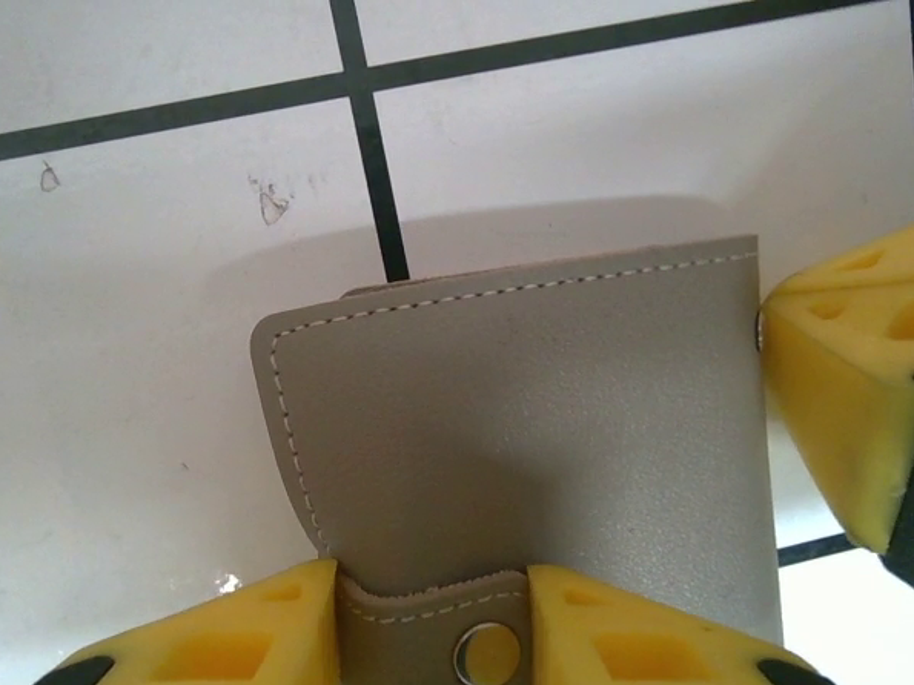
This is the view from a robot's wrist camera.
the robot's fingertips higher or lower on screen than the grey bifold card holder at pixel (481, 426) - lower
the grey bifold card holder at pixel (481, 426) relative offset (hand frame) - right 1cm; up 3cm; forward 1cm
